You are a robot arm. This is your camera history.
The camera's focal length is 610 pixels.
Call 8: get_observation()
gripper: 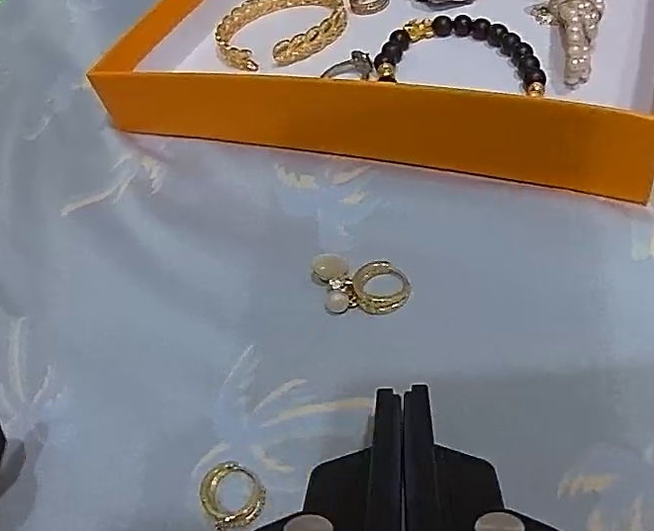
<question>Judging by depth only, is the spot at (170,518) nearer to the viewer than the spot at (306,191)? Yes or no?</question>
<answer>yes</answer>
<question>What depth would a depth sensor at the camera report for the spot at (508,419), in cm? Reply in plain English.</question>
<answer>The depth of the spot at (508,419) is 12.5 cm.</answer>
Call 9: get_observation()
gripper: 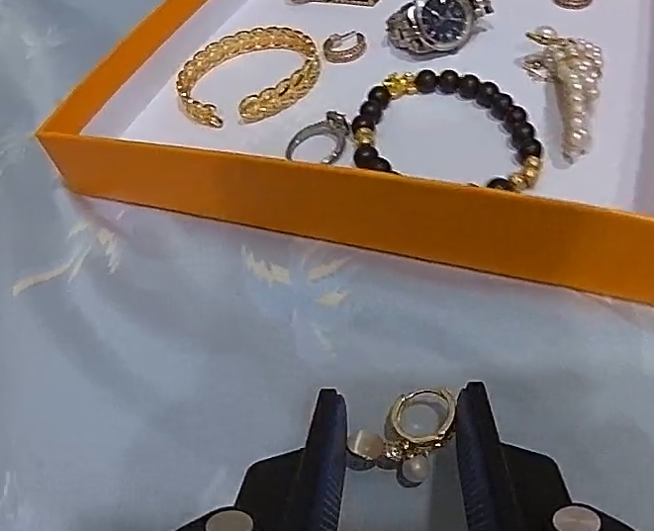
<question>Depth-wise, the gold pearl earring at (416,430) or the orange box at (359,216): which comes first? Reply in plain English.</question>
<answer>Between the gold pearl earring at (416,430) and the orange box at (359,216), the one that comes first in depth is the gold pearl earring.</answer>
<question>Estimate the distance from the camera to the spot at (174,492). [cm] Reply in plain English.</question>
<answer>The range from the camera to the spot at (174,492) is 13.6 cm.</answer>
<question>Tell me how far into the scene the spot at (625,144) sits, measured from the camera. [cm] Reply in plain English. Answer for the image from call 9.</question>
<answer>The estimated depth of the spot at (625,144) from the camera is 17.1 cm.</answer>
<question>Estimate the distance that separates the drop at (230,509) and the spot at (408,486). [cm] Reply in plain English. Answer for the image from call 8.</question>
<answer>The drop at (230,509) and the spot at (408,486) sit about 5.7 cm from each other.</answer>
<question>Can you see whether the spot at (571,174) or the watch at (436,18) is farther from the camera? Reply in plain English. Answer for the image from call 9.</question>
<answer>Of the spot at (571,174) and the watch at (436,18), the more distant from the viewpoint is the watch at (436,18).</answer>
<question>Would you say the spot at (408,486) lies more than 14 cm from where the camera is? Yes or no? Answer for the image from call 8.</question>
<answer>no</answer>
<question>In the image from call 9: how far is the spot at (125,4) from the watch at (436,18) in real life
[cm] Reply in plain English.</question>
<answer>Measured point to point, the watch at (436,18) and the spot at (125,4) are 20.5 cm apart.</answer>
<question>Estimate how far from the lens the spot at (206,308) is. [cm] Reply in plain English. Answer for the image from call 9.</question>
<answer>Looking through the camera, the spot at (206,308) is about 16.9 cm away.</answer>
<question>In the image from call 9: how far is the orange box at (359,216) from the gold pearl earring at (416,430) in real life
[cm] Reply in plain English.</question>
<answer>The gold pearl earring at (416,430) and the orange box at (359,216) sit about 5.6 cm from each other.</answer>
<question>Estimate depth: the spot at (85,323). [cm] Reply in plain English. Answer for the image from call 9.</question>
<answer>The spot at (85,323) lies at roughly 17.7 cm from the camera.</answer>
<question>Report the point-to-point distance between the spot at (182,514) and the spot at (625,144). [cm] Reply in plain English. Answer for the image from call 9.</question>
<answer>The 3D distance between the spot at (182,514) and the spot at (625,144) comes to 16.3 cm.</answer>
